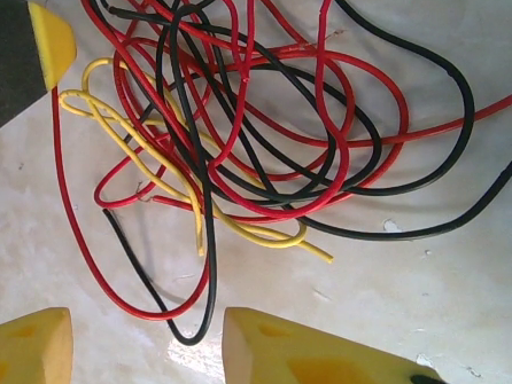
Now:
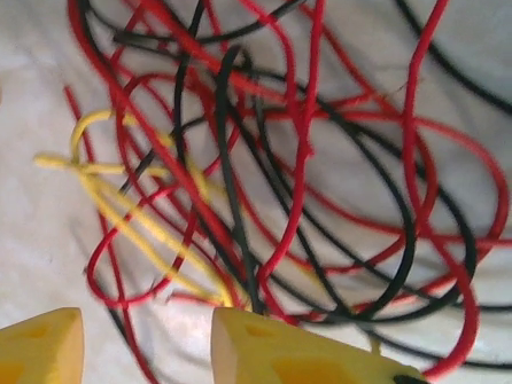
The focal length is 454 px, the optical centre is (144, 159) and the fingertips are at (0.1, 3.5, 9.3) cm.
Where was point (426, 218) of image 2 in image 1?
[346, 130]
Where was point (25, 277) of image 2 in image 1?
[58, 224]
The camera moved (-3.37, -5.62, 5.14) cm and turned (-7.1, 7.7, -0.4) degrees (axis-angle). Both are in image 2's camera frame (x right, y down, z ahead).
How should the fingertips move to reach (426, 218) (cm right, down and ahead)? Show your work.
Same point in image 1: (346, 130)
Lens distortion: small
Corrected for the turn = (346, 130) rotated by (7.1, -7.7, 0.4) degrees = (279, 77)
Parallax in x = 279 - 426 = -147 px
Pixels from centre = 279 - 144 = 135 px
Depth = (focal length · move right - pixels from centre · move ahead) / parallax = (454 · (-3.37) - 135 · 5.14) / (-147) = (-1529.98 - 693.9) / (-147) = -2223.88 / (-147) = 15.1 cm
Right of the camera = (x - centre x) · depth / focal length = (426 - 144) · 15.1 / 454 = 9.4 cm
Down from the camera = (y - centre y) · depth / focal length = (218 - 159) · 15.1 / 454 = 2.0 cm
Offset = (right, down, depth) - fingertips = (9.4, 2.0, 15.1) - (0.1, 3.5, 9.3) = (9.3, -1.5, 5.8) cm
Between the fingers? no
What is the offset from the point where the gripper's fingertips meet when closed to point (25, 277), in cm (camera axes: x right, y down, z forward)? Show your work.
Same point in image 1: (58, 224)
Lens distortion: small
Corrected for the turn = (58, 224) rotated by (7.1, -7.7, 0.4) degrees = (-6, 168)
Parallax in y = 168 - 277 = -109 px
Pixels from centre = 168 - 159 = 9 px
Depth = (focal length · move down - pixels from centre · move ahead) / parallax = (454 · (-5.62) - 9 · 5.14) / (-109) = (-2551.48 - 46.26) / (-109) = -2597.74 / (-109) = 23.8 cm
Right of the camera = (x - centre x) · depth / focal length = (25 - 144) · 23.8 / 454 = -6.2 cm
Down from the camera = (y - centre y) · depth / focal length = (277 - 159) · 23.8 / 454 = 6.2 cm
Offset = (right, down, depth) - fingertips = (-6.2, 6.2, 23.8) - (0.1, 3.5, 9.3) = (-6.3, 2.7, 14.5) cm
Between the fingers? no
